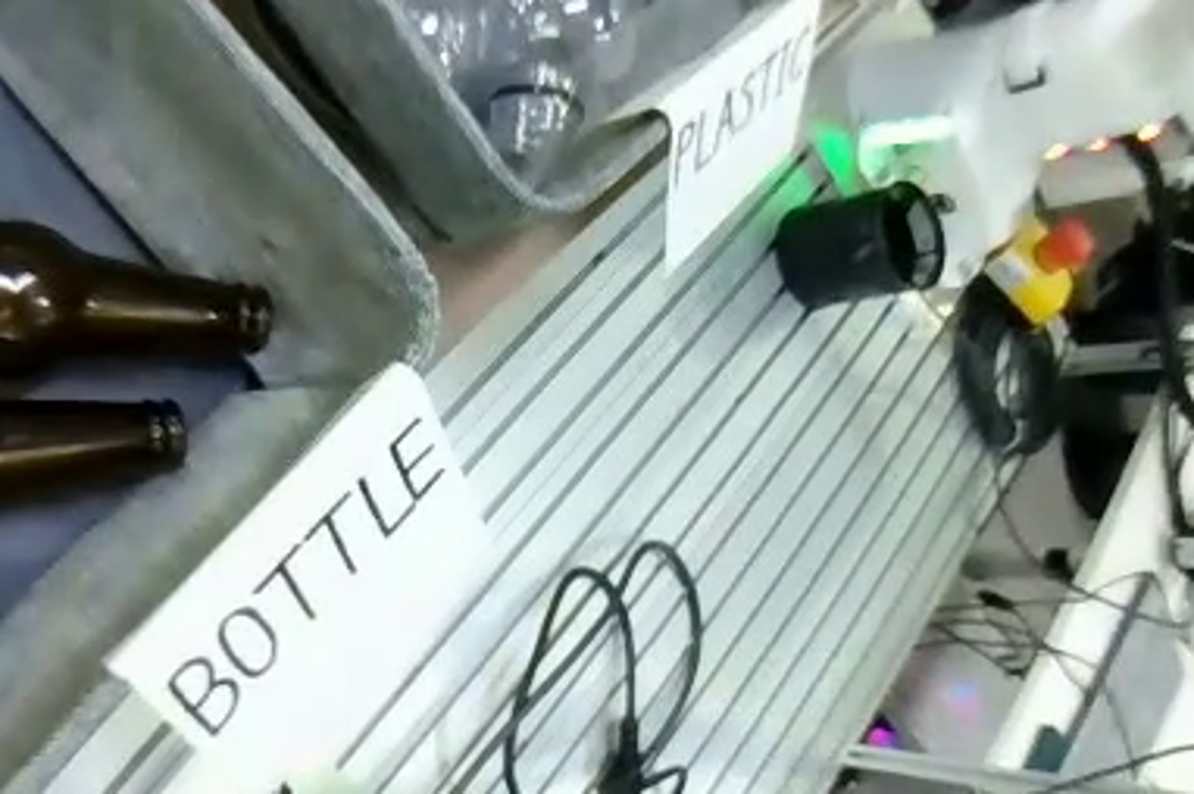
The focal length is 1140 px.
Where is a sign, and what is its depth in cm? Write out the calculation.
Position in the image: (323, 554)
Edge pixels: (188, 743), (457, 459)
Span in pixels = sqrt((457 - 188)^2 + (743 - 459)^2) = 391 px
True span: about 12.8 cm
Depth = focal length * true span / span in pixels = 1140 * 12.8 / 391 = 37.3 cm
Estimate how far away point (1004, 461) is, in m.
1.003
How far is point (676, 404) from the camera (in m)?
0.762
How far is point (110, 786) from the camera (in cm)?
53.8
